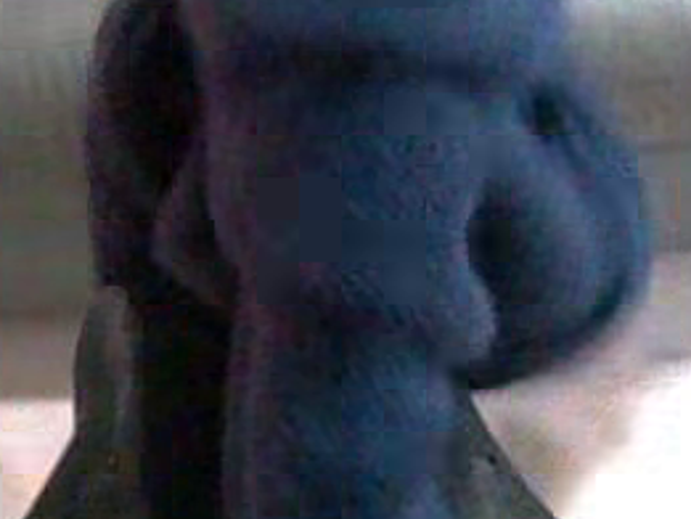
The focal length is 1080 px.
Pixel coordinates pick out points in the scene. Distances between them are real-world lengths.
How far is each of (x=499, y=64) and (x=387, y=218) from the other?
0.036ft

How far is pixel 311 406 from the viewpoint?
0.187 feet

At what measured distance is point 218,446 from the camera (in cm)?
6.7

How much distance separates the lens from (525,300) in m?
0.070

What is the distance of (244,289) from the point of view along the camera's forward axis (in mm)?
60

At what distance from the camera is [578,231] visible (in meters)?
0.071

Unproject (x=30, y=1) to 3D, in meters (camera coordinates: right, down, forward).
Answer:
(-0.256, -0.210, 0.848)

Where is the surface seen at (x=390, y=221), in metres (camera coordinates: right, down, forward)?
(0.002, -0.002, 0.057)

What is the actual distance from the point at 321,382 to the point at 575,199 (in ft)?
0.078

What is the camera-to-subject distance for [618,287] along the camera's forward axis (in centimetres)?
7.7

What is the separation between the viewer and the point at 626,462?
40.09 inches

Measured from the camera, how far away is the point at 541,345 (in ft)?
0.242

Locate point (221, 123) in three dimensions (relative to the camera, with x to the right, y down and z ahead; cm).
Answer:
(-0.7, -0.8, 6.0)

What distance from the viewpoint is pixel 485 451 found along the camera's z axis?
7.4 cm
